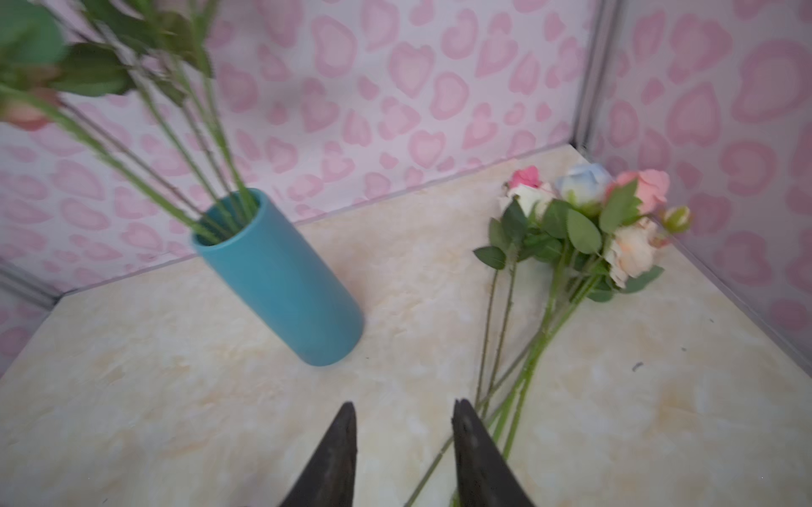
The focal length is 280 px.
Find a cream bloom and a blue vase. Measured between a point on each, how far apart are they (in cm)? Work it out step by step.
Cream bloom: pixel (630, 252), depth: about 31.0 cm
Blue vase: pixel (266, 263), depth: about 24.4 cm
Difference across the image: about 36.6 cm
Depth difference = 31.0 - 24.4 = 6.6 cm
Straight-line distance = sqrt(difference across the image^2 + depth difference^2) = sqrt(36.6^2 + 6.6^2) = 37.2 cm
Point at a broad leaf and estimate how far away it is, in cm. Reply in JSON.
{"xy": [635, 284], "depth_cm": 33.5}
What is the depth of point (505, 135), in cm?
55.1
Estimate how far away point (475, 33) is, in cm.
43.2
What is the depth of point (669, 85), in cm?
38.5
